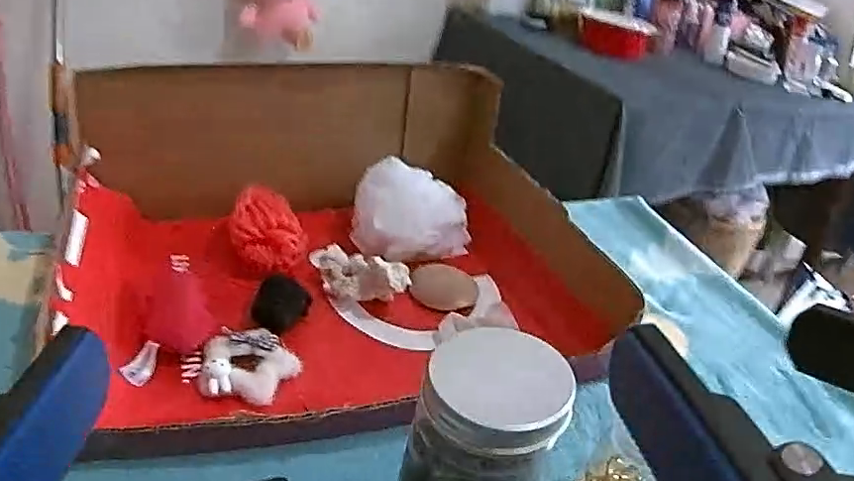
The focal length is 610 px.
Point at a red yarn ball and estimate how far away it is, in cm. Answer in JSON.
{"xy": [265, 237], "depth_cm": 43.5}
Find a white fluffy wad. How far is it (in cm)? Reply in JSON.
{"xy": [411, 212], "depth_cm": 46.9}
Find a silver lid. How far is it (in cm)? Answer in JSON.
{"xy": [499, 382], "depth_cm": 20.7}
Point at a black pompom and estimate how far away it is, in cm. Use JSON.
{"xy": [282, 301], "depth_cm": 38.2}
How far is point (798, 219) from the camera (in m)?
1.507
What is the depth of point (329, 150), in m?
0.530
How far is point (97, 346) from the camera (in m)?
0.103
